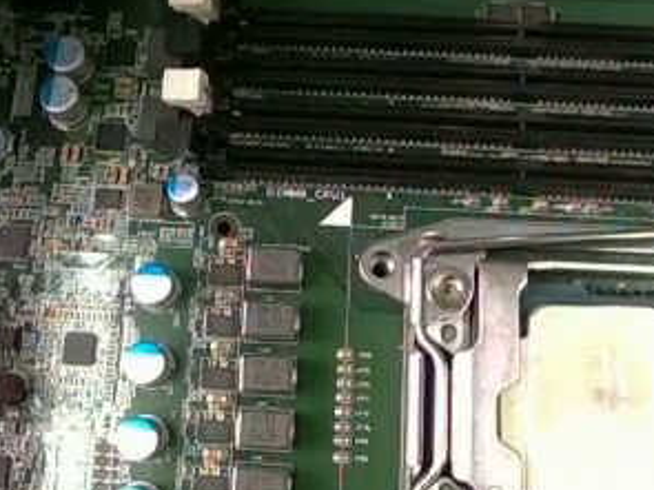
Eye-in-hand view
- Depth estimate for the cpu cover at (475, 406), please.
- Looks like 16.7 cm.
- So how far is the cpu cover at (475, 406) from the green motherboard at (34, 384)?
- 8.5 cm or so.
- what depth is the green motherboard at (34, 384) at
- 17.1 cm from the camera.
- What distance is the spot at (566, 437) from the camera at?
- 16.5 cm or so.
